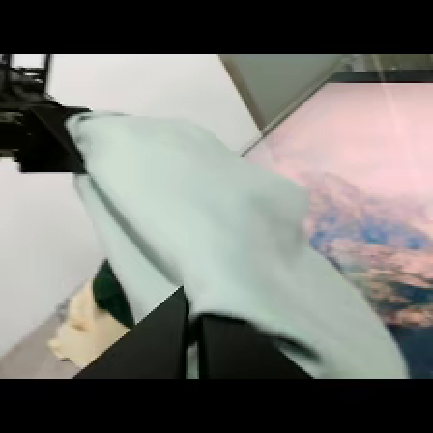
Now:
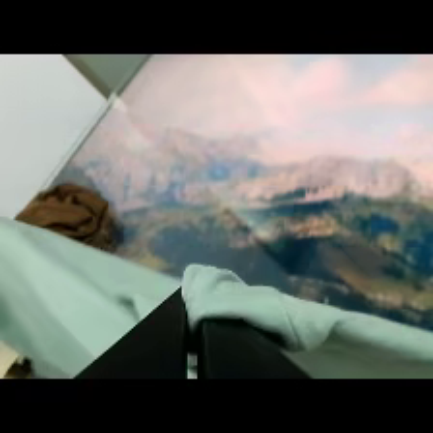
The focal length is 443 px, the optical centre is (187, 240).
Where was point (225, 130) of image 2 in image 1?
[389, 192]
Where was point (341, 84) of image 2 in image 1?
out of view
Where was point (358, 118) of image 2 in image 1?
out of view
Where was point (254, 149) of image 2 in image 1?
[421, 221]
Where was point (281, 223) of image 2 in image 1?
out of view
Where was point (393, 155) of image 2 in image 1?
out of view
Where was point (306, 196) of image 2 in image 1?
out of view
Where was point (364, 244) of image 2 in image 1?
out of view
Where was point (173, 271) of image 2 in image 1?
hidden
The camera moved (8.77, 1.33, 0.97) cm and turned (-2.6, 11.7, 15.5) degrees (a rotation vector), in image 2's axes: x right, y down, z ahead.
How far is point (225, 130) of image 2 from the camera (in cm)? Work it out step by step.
In image 1: (389, 192)
Lens distortion: small
Without the rotation = (389, 192) rotated by (2.6, -11.7, -15.5) degrees = (269, 138)
Disparity in x = 269 - 225 = 44 px
Pixels from centre = 269 - 187 = 82 px
Depth = (focal length × move right - pixels from centre × move ahead) / disparity = (443 × 8.77 - 82 × 0.97) / 44 = (3885.11 - 79.54) / 44 = 3805.57 / 44 = 86.5 cm
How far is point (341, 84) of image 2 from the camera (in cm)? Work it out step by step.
In image 1: out of view, so can't triangulate
Depth ≈ 74.5 cm
